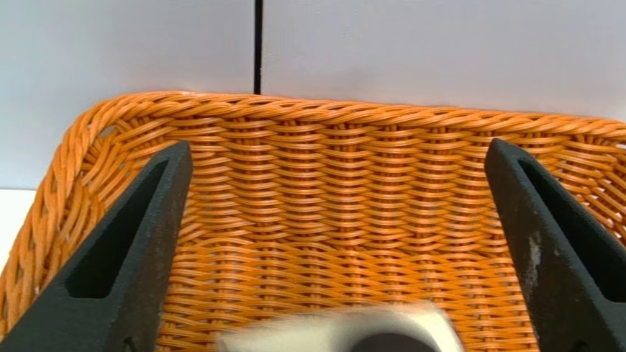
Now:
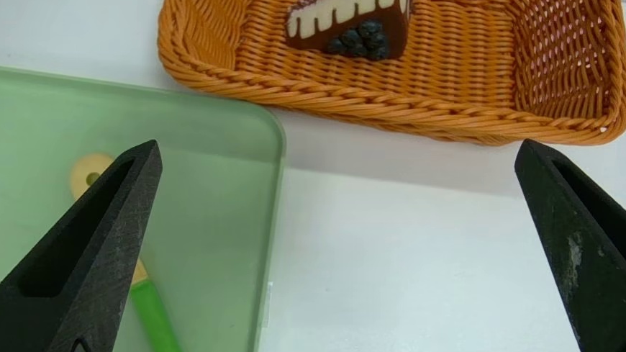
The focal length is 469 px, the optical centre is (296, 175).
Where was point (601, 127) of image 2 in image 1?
out of view
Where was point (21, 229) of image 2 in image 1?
out of view
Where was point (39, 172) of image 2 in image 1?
out of view
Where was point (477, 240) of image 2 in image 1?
out of view
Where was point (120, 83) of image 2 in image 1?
out of view
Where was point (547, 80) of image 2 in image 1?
out of view
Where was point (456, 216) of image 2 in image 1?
out of view
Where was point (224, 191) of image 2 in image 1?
out of view
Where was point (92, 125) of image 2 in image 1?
out of view
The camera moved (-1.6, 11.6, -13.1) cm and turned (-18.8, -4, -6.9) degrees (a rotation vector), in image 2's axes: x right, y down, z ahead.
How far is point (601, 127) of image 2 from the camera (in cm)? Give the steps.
Same point in image 1: out of view, so can't triangulate
Estimated depth ≈ 27.8 cm
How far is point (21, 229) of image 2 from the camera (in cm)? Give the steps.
Same point in image 1: out of view, so can't triangulate
Estimated depth ≈ 31.7 cm
